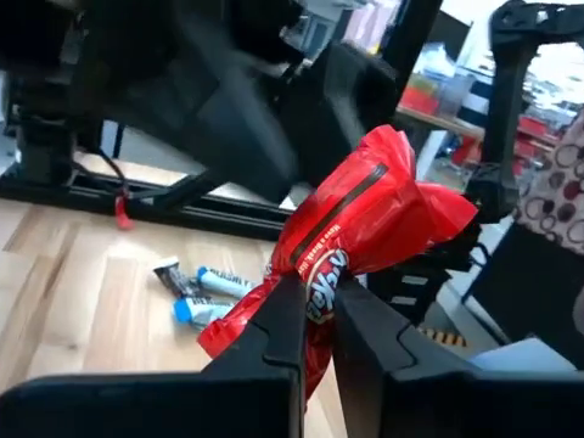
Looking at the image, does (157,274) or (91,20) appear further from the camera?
(157,274)

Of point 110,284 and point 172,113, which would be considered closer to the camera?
point 172,113

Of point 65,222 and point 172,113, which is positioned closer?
point 172,113

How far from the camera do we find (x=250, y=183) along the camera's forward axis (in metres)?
0.10

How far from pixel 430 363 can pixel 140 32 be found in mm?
114

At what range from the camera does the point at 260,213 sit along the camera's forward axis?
1.833ft

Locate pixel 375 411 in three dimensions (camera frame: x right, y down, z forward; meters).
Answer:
(0.013, 0.031, 0.063)

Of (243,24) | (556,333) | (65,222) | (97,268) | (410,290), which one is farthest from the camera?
(556,333)

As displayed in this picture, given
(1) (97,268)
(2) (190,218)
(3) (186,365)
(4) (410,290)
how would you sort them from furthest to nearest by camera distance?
1. (4) (410,290)
2. (2) (190,218)
3. (1) (97,268)
4. (3) (186,365)

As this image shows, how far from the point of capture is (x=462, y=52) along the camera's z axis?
3.83 meters

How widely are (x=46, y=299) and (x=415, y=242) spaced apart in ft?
1.03

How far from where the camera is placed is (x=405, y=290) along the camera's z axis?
625mm

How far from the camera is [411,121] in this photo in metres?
2.01

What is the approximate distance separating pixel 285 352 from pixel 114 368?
0.26m

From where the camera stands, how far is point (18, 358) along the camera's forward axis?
25.6cm

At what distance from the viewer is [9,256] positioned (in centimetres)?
33.8

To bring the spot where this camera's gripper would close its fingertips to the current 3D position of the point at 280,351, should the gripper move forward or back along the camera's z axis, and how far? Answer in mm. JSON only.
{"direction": "back", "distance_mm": 45}

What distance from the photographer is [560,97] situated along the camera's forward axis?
3732mm

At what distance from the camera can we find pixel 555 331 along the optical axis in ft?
6.23

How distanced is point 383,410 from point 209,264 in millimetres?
391

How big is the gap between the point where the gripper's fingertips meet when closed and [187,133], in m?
0.06

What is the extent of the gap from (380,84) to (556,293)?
2.19 metres

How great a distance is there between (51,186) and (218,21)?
0.40 metres

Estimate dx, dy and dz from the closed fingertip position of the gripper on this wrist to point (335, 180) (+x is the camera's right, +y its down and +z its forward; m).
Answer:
(0.005, -0.031, 0.003)

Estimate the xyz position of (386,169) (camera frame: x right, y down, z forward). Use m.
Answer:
(0.025, -0.013, 0.107)

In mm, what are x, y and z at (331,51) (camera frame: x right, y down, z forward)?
(15, -66, 156)

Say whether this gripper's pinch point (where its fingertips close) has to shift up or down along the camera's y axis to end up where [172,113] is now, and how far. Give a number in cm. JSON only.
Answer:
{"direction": "up", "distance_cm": 5.1}
